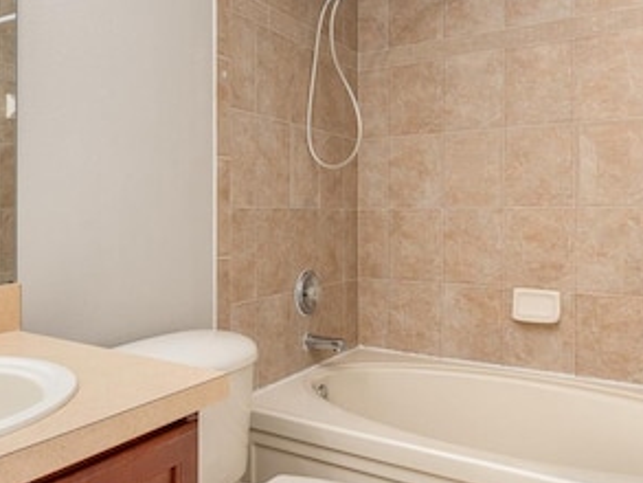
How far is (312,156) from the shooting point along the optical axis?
93.1 inches

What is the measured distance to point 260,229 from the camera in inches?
80.5

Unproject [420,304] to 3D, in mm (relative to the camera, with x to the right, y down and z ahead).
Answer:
(379, 254, 2686)

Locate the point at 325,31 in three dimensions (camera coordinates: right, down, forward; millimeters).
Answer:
(-2, -846, 2484)

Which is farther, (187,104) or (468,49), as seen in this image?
(468,49)

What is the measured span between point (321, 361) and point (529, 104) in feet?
4.10

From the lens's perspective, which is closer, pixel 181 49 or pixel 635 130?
pixel 181 49

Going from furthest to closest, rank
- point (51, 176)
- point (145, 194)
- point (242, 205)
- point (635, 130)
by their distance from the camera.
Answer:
point (635, 130)
point (242, 205)
point (145, 194)
point (51, 176)

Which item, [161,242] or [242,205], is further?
[242,205]

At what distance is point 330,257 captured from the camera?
2521mm

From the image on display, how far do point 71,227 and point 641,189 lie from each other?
1939 millimetres

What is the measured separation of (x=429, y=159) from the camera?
265cm

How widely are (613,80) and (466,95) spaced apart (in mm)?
488

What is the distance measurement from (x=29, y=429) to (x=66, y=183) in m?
0.80

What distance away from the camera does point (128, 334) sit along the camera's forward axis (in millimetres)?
1526

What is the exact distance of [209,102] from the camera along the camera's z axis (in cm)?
182

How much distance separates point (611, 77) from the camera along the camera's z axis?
7.79ft

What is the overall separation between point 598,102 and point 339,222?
1013 millimetres

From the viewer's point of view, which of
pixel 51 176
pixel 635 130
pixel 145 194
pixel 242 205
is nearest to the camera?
pixel 51 176

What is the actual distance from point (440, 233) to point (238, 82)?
3.70 feet

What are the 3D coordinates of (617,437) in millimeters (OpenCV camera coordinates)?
(931, 635, 2255)

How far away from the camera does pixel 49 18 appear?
1.28 metres

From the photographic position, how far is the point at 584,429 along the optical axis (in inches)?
90.9
